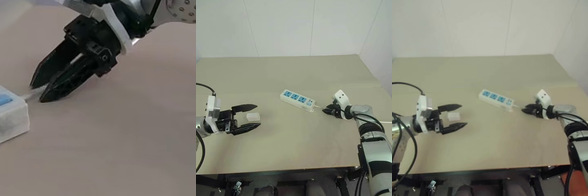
Operator: Find the difference in distance from the camera, the spot at pixel (x=134, y=34) versus the spot at pixel (x=16, y=183). No need to be exact.
Robot: 125mm
Operator: Is the spot at pixel (x=85, y=90) nearer to the camera than the spot at pixel (x=171, y=142), or the other way round?
Robot: the spot at pixel (x=171, y=142)
Operator: distance camera the spot at pixel (x=104, y=24)
No need to be exact.
Robot: 389mm
